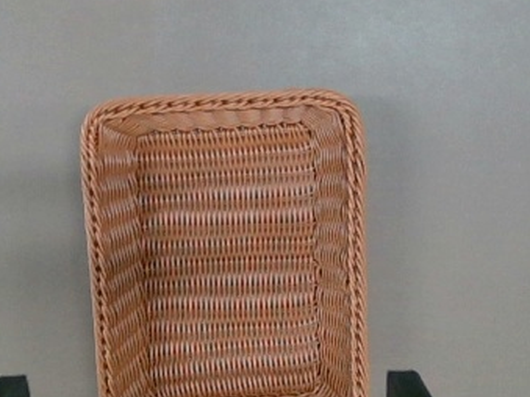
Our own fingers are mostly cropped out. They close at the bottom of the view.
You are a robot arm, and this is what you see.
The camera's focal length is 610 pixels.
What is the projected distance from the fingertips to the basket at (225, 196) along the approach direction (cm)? 41.8 centimeters
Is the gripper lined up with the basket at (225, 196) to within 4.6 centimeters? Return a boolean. true
